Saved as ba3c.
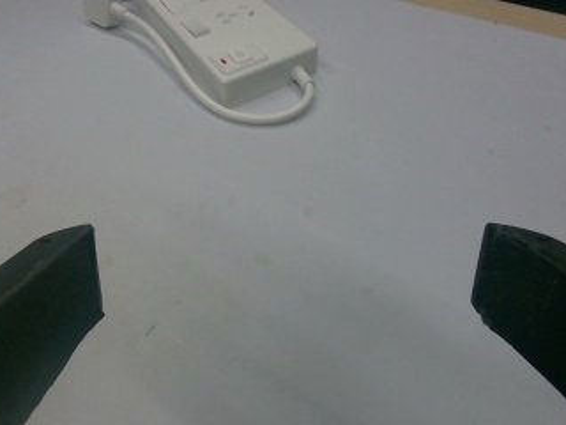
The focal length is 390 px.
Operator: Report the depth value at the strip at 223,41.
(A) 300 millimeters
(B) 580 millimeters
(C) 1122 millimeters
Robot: (A)
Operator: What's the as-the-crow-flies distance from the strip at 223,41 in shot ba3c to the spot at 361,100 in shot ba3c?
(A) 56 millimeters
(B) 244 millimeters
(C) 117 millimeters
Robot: (C)
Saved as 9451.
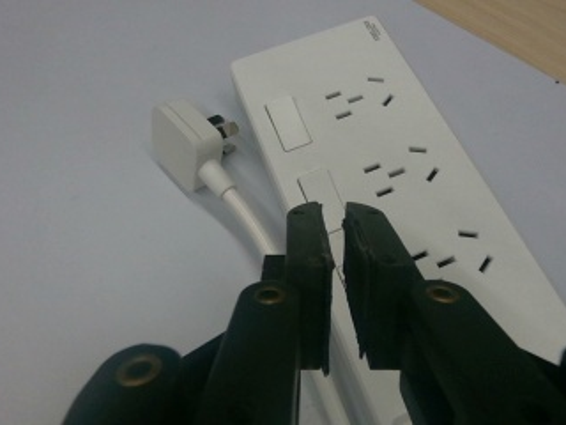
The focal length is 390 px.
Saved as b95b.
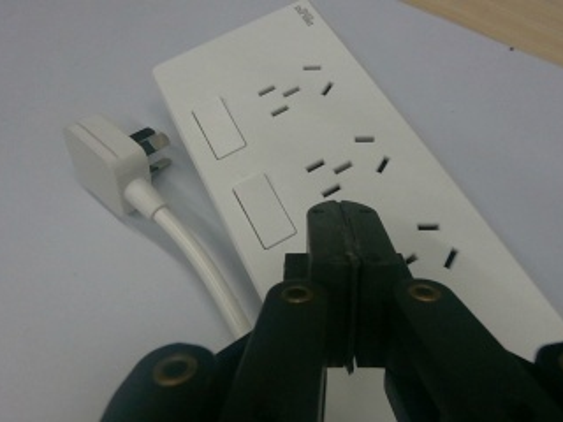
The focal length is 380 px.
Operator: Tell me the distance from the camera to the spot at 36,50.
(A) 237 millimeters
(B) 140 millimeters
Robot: (A)
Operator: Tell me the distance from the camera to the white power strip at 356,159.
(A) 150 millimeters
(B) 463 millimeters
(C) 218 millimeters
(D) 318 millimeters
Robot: (A)
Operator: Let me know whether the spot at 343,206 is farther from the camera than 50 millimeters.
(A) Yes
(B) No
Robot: (A)
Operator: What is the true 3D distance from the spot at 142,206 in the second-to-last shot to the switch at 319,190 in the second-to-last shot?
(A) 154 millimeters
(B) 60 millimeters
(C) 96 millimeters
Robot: (C)
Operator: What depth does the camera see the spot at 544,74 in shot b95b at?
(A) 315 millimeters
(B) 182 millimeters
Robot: (B)
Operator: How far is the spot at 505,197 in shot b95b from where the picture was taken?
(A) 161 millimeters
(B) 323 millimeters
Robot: (A)
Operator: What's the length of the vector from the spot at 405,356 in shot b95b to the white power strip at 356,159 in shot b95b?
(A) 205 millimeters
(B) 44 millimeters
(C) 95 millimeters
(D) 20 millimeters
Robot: (C)
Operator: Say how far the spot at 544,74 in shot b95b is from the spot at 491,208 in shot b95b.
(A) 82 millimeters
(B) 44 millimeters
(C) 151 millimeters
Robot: (A)
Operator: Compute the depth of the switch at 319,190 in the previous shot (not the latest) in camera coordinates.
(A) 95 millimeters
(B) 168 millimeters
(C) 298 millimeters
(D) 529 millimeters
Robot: (B)
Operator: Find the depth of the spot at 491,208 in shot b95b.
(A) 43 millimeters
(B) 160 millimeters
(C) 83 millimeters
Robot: (B)
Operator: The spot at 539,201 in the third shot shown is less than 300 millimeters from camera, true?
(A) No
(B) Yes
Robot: (B)
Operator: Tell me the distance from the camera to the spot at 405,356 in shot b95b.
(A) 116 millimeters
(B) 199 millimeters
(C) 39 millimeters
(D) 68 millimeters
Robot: (D)
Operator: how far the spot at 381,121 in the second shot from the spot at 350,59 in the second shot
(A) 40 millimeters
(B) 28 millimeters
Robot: (A)
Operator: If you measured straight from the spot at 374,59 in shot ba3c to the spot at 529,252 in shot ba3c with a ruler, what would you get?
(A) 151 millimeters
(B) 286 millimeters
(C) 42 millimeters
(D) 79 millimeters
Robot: (B)
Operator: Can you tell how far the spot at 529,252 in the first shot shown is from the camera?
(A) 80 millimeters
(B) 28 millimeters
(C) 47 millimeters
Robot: (A)
